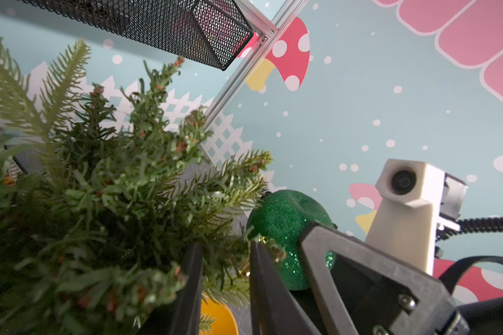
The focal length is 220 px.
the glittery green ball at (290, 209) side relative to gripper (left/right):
right
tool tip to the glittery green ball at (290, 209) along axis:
4.3 cm
